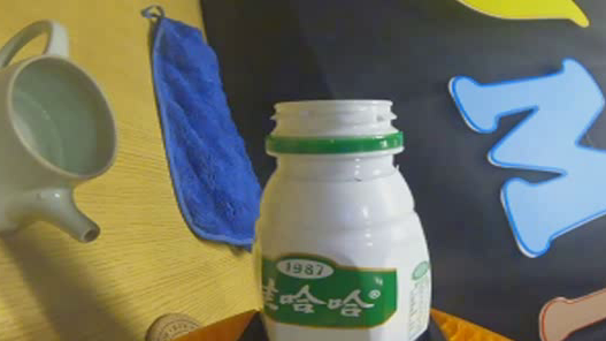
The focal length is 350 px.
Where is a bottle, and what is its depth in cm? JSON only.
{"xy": [340, 234], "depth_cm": 9.6}
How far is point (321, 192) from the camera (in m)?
0.098
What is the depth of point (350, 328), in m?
0.101
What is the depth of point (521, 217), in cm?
48.8
